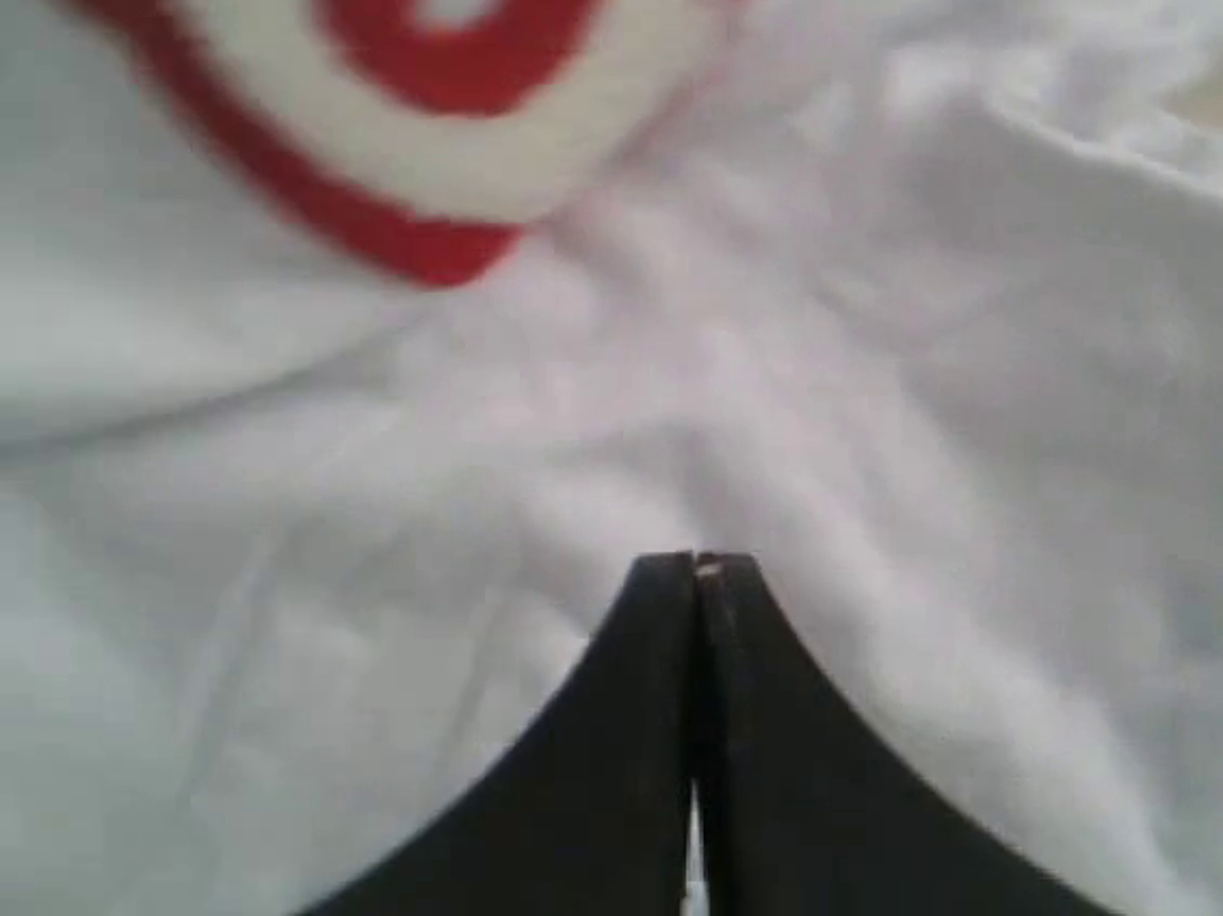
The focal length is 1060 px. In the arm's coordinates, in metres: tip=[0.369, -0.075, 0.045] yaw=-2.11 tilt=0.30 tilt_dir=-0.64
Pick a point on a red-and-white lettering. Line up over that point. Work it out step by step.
Red-and-white lettering: pixel (431, 37)
Spot straight below the gripper: (687, 510)
Gap right in the image: about -0.042 m
Gap up in the image: about 0.081 m
Image right, in the arm's axes = (cos(yaw), sin(yaw)) = (cos(-2.11), sin(-2.11)) = (-0.513, -0.858)
Image up, in the arm's axes = (-sin(yaw), cos(yaw)) = (0.858, -0.513)
Move = gap right * image right + gap up * image up = -0.042 * (-0.513, -0.858) + 0.081 * (0.858, -0.513) = (0.091, -0.006) m
Target = tip + move = (0.369, -0.075) + (0.091, -0.006) = (0.460, -0.081) m
Distance to move = sqrt(0.091^2 + (-0.006)^2) = 0.091 m
Already lined up (within 0.02 m)? 0.091 >= 0.02, so no
